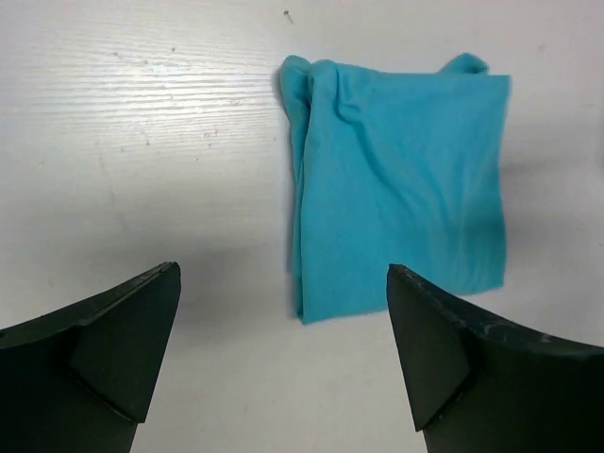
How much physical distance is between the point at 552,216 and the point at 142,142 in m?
0.430

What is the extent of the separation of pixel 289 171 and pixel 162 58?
12.1 centimetres

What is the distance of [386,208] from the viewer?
307 mm

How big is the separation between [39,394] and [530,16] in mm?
458

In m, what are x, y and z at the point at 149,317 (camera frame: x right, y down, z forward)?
(-0.048, 0.029, 0.121)

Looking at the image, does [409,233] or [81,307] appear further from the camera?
[409,233]

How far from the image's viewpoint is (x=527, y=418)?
62 mm

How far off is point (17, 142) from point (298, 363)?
0.276 metres

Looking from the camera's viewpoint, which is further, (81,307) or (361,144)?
(361,144)

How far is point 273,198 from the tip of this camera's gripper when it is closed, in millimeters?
157

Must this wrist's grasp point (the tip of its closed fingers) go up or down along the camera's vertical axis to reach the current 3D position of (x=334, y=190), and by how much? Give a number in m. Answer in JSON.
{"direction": "up", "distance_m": 0.048}

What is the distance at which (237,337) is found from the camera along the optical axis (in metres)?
0.314

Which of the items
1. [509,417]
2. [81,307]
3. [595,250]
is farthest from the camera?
[595,250]

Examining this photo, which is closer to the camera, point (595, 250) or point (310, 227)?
point (310, 227)

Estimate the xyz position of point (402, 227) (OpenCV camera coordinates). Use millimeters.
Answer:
(91, -2, 314)

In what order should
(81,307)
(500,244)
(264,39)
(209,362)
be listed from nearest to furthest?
(81,307), (264,39), (209,362), (500,244)

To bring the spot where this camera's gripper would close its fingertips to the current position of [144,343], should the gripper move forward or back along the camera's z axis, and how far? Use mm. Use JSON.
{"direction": "back", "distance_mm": 33}

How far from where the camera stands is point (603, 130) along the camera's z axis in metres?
0.415

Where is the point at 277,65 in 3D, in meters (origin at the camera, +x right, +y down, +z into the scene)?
(-0.013, -0.125, 0.281)

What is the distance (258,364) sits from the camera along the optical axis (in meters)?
0.326

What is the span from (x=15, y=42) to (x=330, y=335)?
320 mm

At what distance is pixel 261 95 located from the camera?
0.925 ft

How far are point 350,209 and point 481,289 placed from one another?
16.8 cm

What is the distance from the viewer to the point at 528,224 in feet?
1.326

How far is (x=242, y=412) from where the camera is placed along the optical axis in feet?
1.082

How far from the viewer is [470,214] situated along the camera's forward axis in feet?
1.099

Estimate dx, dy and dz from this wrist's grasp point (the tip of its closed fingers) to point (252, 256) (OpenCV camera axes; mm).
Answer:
(-29, 5, 155)
